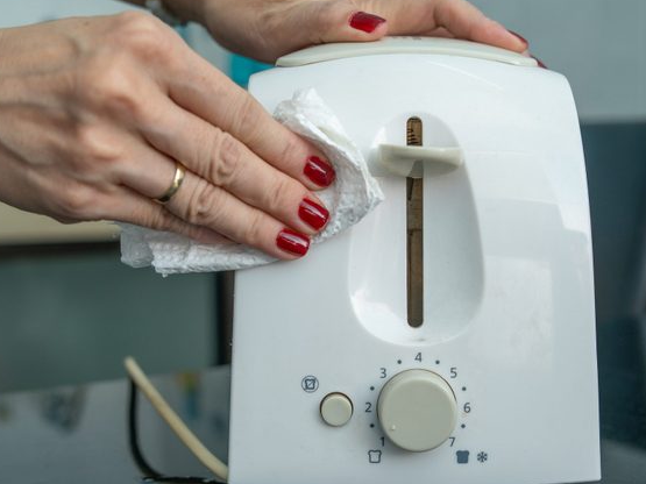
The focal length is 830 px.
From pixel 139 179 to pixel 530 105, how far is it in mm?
223

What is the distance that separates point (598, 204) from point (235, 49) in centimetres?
68

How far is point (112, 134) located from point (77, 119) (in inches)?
0.7

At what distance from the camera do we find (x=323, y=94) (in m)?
0.47

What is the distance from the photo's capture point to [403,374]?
0.45 m

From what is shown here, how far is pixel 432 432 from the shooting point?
1.45 feet

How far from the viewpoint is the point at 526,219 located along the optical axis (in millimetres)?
457

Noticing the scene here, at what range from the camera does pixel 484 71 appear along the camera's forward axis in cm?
48

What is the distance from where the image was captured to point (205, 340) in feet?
6.47

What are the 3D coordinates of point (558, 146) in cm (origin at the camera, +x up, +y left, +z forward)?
(5, -13, 47)

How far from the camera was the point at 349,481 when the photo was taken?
1.51 ft

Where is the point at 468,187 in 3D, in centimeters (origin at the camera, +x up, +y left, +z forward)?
(3, -8, 46)

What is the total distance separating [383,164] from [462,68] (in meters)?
0.08

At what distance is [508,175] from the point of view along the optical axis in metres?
0.46

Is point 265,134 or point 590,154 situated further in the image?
point 590,154

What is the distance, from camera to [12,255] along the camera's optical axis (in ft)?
5.39

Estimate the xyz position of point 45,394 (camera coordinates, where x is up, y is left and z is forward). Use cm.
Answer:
(-14, 25, 77)

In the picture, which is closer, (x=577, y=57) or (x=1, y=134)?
(x=1, y=134)

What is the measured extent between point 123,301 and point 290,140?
1470mm

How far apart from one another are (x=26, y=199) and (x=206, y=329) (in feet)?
4.96

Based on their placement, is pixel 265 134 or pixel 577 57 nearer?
pixel 265 134
